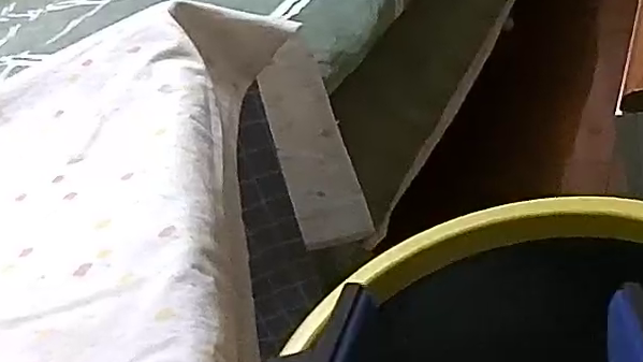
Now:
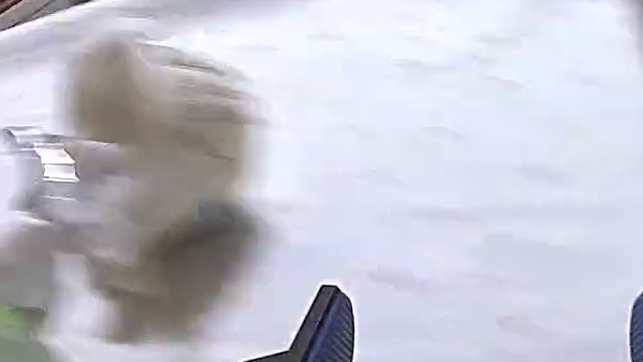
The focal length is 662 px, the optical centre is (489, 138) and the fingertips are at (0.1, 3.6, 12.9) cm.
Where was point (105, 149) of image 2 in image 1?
out of view
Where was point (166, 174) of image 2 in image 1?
out of view
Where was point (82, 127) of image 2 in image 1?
out of view
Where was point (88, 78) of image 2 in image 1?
out of view
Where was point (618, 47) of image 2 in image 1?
[161, 137]
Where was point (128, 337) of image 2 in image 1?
out of view
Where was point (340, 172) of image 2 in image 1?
out of view
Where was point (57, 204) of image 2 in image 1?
out of view
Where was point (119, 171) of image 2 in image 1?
out of view
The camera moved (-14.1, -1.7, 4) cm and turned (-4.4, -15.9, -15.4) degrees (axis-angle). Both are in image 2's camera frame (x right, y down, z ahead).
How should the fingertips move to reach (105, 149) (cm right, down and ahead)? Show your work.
Match in image 1: out of view, so can't triangulate
Depth ≈ 25.0 cm
Right of the camera ≈ -16.5 cm
Down from the camera ≈ 0.5 cm
Offset = (right, down, depth) − fingertips = (-16.5, 0.5, 25.0) − (0.1, 3.6, 12.9) = (-16.6, -3.1, 12.1) cm
Would the fingertips close on that exact spot? no
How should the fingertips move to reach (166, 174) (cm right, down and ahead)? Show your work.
Match in image 1: out of view, so can't triangulate
Depth ≈ 23.5 cm
Right of the camera ≈ -12.5 cm
Down from the camera ≈ 1.4 cm
Offset = (right, down, depth) − fingertips = (-12.5, 1.4, 23.5) − (0.1, 3.6, 12.9) = (-12.6, -2.2, 10.6) cm
Would the fingertips close on that exact spot? no
